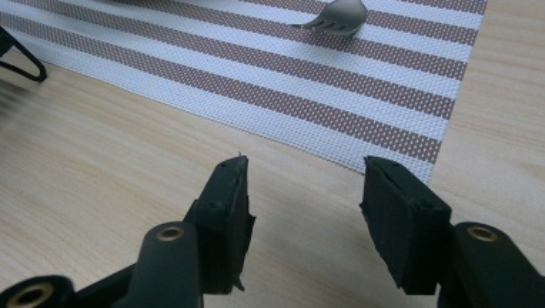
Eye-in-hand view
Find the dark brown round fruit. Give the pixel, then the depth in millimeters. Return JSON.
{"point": null, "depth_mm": null}
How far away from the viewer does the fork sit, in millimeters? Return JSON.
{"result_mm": 164}
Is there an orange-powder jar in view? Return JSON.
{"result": false}
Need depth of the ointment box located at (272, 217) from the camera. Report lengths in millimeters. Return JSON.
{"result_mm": null}
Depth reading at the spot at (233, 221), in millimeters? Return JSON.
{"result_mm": 73}
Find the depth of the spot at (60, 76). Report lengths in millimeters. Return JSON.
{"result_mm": 186}
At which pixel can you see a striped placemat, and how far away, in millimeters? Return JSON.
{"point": [263, 67], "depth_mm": 162}
